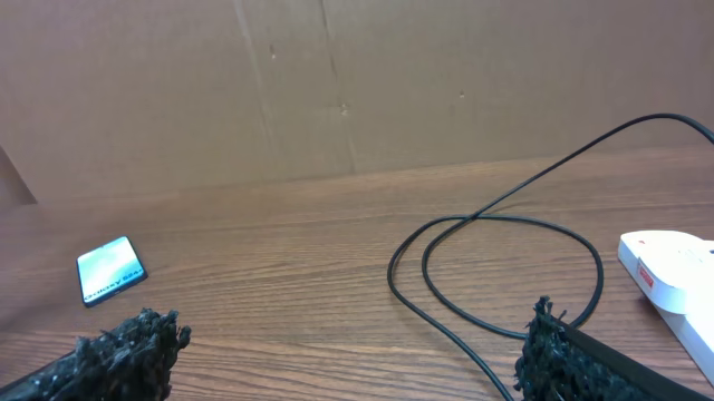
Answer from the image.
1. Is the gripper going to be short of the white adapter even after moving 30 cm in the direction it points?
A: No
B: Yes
A
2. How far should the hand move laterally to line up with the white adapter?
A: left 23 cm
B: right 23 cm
B
